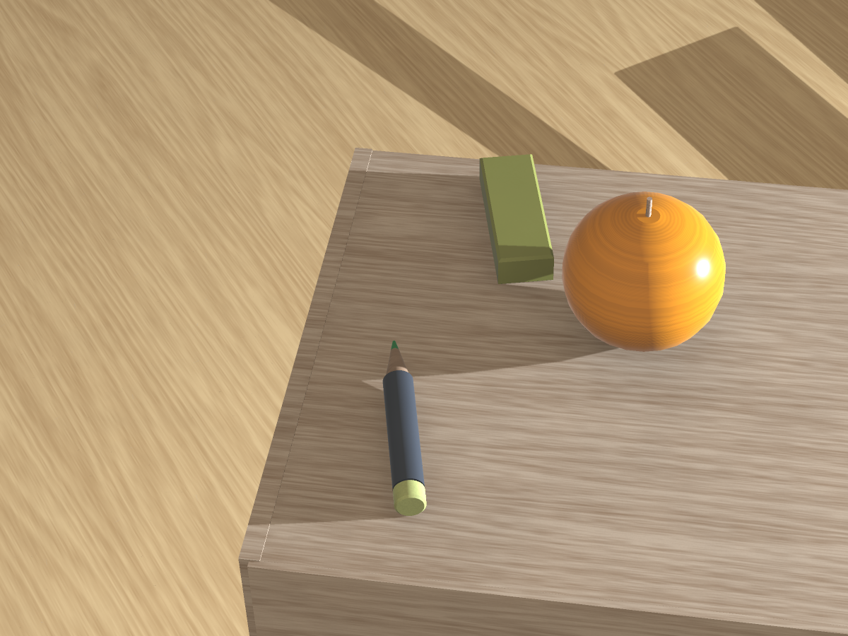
Please determine whether the marker seen at (403, 437) is closer to the camera than the spot at (549, 157). (yes/no) -> Yes.
Please determine whether the spot at (158, 561) is closer to the camera than the block seen at (516, 219). (yes/no) -> No.
Please determine whether the spot at (590, 160) is closer to the camera than the spot at (222, 422). (yes/no) -> No.
Please determine whether the spot at (604, 385) is closer to the camera than the spot at (309, 296). (yes/no) -> Yes.
How far away does the spot at (340, 556) sit from the point where this was shot (metres)? -> 0.81
Measure the straight-line distance from the marker seen at (403, 437) to the block seen at (516, 219). Give it in metres. -> 0.15
